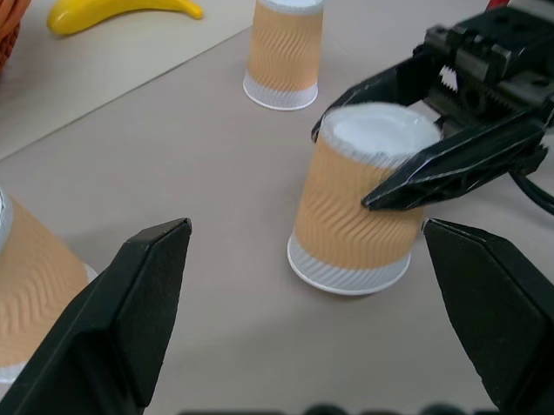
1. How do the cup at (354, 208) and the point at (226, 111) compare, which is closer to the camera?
Pretty sure it's the cup at (354, 208).
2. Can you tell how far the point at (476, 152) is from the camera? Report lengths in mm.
Estimated at 131 millimeters.
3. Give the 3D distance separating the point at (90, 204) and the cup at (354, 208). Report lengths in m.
Roughly 0.176 meters.
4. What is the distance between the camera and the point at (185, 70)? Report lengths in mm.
332 millimeters or so.
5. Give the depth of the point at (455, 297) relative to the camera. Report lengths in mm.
Somewhere near 86 millimeters.
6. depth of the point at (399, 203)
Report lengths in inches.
Its depth is about 5.5 inches.
